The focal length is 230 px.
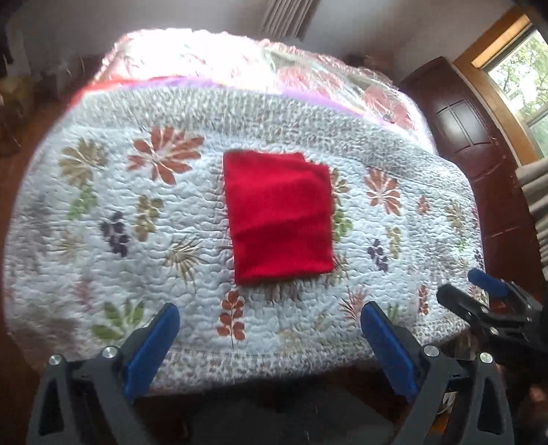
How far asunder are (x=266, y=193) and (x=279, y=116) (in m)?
0.244

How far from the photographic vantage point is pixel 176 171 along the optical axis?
444 millimetres

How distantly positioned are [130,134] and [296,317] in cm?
56.8

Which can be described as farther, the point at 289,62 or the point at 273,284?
the point at 289,62

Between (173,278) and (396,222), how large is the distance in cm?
59.5

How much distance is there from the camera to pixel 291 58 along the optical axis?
1104 mm

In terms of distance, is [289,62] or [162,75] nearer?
[162,75]

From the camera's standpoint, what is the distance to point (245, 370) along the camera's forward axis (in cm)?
37.9

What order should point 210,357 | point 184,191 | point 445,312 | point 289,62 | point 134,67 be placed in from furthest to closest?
1. point 289,62
2. point 134,67
3. point 445,312
4. point 184,191
5. point 210,357

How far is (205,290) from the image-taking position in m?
0.399

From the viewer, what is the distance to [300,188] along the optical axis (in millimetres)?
481

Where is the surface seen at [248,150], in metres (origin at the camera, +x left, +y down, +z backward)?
(0.058, -0.166, -0.499)

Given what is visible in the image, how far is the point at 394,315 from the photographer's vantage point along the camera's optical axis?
49.7cm

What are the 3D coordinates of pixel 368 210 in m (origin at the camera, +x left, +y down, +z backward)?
(-0.253, -0.034, -0.570)

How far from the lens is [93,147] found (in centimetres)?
39.5

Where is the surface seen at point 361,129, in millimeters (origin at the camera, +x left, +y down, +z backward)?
(-267, -289, -616)

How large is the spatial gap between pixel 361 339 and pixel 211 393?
0.370 metres

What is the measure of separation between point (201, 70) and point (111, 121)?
658mm

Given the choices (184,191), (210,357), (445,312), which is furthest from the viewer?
(445,312)

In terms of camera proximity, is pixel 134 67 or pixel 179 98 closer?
pixel 179 98

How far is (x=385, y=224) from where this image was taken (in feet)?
1.886

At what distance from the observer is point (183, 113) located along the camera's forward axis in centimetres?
48.9

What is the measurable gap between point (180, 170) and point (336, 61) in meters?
1.436
